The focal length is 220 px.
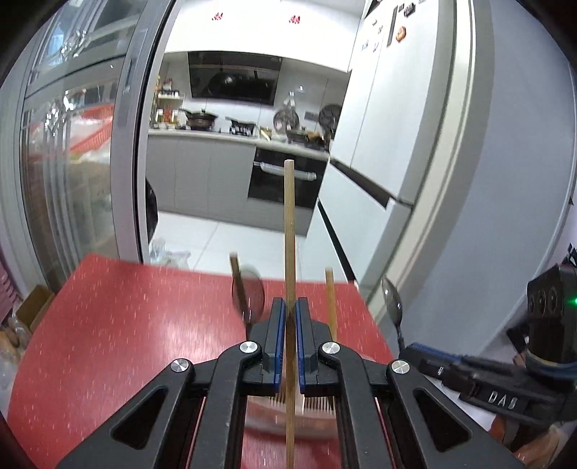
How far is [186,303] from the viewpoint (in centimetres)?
41.1

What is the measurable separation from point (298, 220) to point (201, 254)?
35.90 inches

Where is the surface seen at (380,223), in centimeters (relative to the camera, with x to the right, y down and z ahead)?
(24.8, -6.3, 58.3)

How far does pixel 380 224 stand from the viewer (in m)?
0.586

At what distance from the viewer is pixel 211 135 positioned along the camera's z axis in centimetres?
159.1

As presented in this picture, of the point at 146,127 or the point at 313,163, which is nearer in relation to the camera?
the point at 146,127

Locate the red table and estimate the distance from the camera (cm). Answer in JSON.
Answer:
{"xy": [126, 318], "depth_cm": 32.5}

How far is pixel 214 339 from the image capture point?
357mm

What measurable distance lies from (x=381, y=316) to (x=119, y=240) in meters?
0.687

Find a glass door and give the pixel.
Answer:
(72,162)

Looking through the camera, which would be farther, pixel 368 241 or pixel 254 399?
pixel 368 241

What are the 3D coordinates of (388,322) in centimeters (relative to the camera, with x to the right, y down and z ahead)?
(25.3, 19.6, 51.4)

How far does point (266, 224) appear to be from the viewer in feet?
6.611

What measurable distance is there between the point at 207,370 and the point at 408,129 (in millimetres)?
634

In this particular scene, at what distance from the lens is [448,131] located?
12.73 inches

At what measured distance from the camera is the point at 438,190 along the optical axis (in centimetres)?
36.0

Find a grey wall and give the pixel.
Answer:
[505, 180]

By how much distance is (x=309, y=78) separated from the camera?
5.810ft

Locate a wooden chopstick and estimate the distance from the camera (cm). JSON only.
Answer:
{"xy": [289, 231], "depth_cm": 14.6}

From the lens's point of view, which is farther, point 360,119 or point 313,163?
point 313,163

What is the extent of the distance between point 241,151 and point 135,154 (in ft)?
4.702
